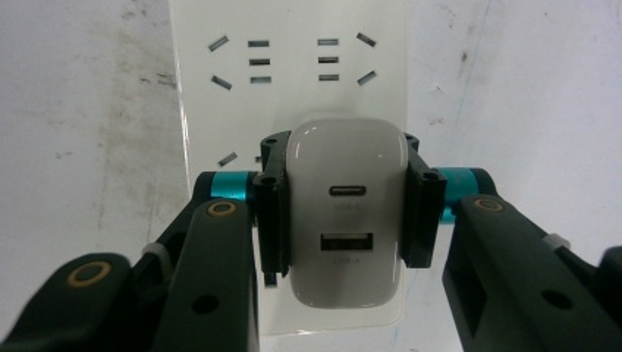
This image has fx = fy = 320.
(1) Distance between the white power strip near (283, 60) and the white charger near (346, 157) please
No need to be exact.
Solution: 0.05m
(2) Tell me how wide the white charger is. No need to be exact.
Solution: 0.03m
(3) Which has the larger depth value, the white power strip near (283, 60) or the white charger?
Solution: the white power strip
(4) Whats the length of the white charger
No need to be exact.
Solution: 0.06m
